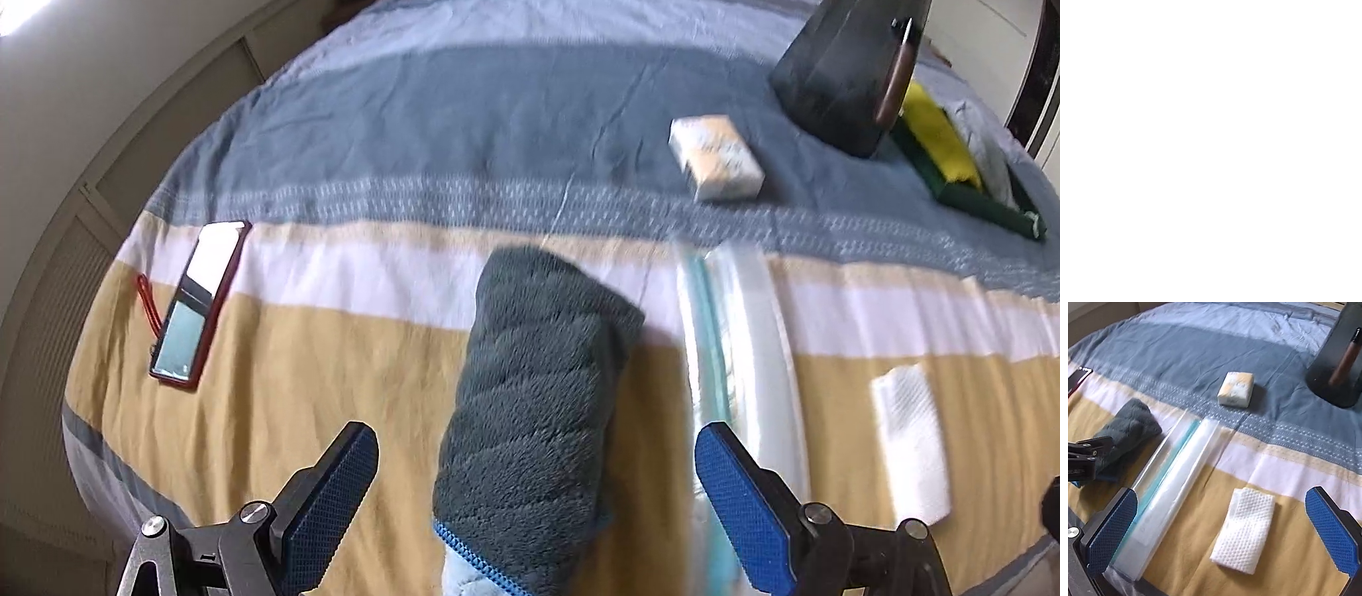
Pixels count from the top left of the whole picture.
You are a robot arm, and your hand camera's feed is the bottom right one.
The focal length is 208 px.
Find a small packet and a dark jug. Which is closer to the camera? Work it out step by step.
Small packet: pixel (1237, 388), depth ≈ 38.7 cm
Dark jug: pixel (1348, 351), depth ≈ 29.0 cm
Depths: 29.0 < 38.7
Answer: dark jug
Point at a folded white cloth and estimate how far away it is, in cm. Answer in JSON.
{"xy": [1245, 530], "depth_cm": 23.4}
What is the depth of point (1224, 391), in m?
0.385
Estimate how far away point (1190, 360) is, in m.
0.496
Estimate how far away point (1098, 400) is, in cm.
41.1
